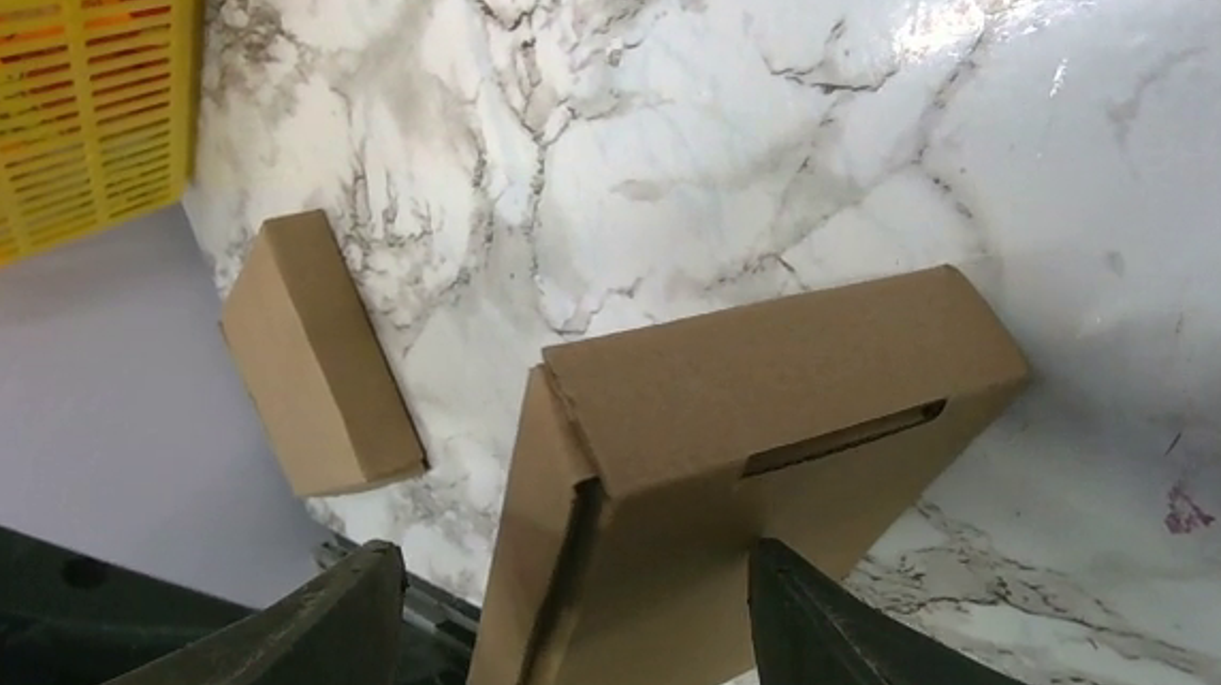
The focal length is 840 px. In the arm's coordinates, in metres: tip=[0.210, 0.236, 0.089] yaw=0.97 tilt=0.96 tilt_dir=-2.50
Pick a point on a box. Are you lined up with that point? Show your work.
Box: pixel (799, 417)
Going straight down, the gripper lands at: (573, 559)
Gap right in the image ≈ 0.026 m
Gap up in the image ≈ 0.034 m
Image right, in the arm's axes = (cos(yaw), sin(yaw)) = (cos(0.97), sin(0.97)) = (0.565, 0.825)
Image up, in the arm's axes = (-sin(yaw), cos(yaw)) = (-0.825, 0.565)
Move = gap right × image right + gap up × image up = 0.026 × (0.565, 0.825) + 0.034 × (-0.825, 0.565) = (-0.013, 0.041) m
New position = tip + move = (0.210, 0.236) + (-0.013, 0.041) = (0.197, 0.277) m
Length of the move = √((-0.013)² + 0.041²) = 0.043 m
Lined up (within 0.02 m)? 0.043 ≥ 0.02, so no
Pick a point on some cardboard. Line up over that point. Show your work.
Cardboard: pixel (310, 359)
Going straight down, the gripper lands at: (573, 559)
Gap right in the image ≈ -0.280 m
Gap up in the image ≈ -0.092 m, after correcting for the viewing angle (in raw pixels, the point is above the landing spot)
Image right, in the arm's axes = (cos(yaw), sin(yaw)) = (cos(0.97), sin(0.97)) = (0.565, 0.825)
Image up, in the arm's axes = (-sin(yaw), cos(yaw)) = (-0.825, 0.565)
Move = gap right × image right + gap up × image up = -0.280 × (0.565, 0.825) + (-0.092) × (-0.825, 0.565) = (-0.082, -0.283) m
New position = tip + move = (0.210, 0.236) + (-0.082, -0.283) = (0.128, -0.047) m
Length of the move = √((-0.082)² + (-0.283)²) = 0.295 m
Lined up before moving (within 0.02 m)? 0.295 ≥ 0.02, so no
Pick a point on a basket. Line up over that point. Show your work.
Basket: pixel (58, 58)
Going straight down, the gripper lands at: (573, 559)
Gap right in the image ≈ -0.413 m
Gap up in the image ≈ 0.032 m
Image right, in the arm's axes = (cos(yaw), sin(yaw)) = (cos(0.97), sin(0.97)) = (0.565, 0.825)
Image up, in the arm's axes = (-sin(yaw), cos(yaw)) = (-0.825, 0.565)
Move = gap right × image right + gap up × image up = -0.413 × (0.565, 0.825) + 0.032 × (-0.825, 0.565) = (-0.260, -0.323) m
New position = tip + move = (0.210, 0.236) + (-0.260, -0.323) = (-0.050, -0.087) m
Length of the move = √((-0.260)² + (-0.323)²) = 0.415 m
Lined up before moving (within 0.02 m)? 0.415 ≥ 0.02, so no
